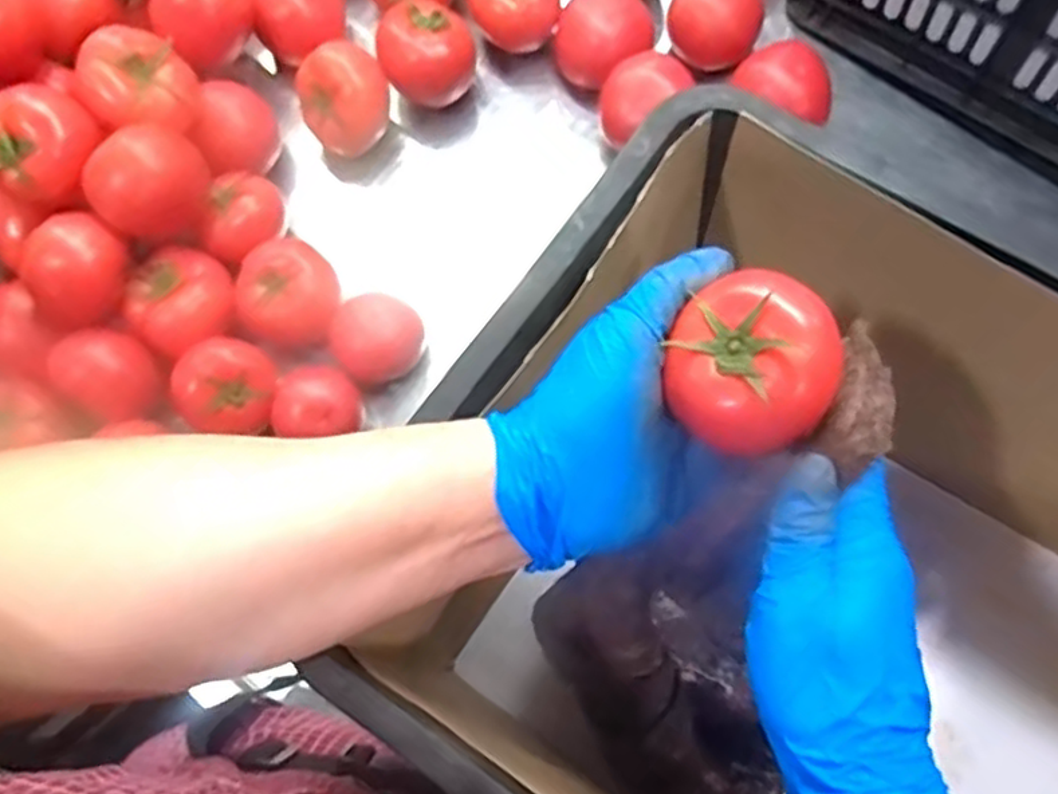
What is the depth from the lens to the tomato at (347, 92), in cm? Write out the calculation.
Edges: (341, 39), (341, 158)
Actual size across the view ~ 9.3 cm
Size in the image = 158 - 39 = 119 px
Focal length ~ 820 px
Distance from the camera = focal length * actual size / size in the image = 820 * 9.3 / 119 = 64.1 cm
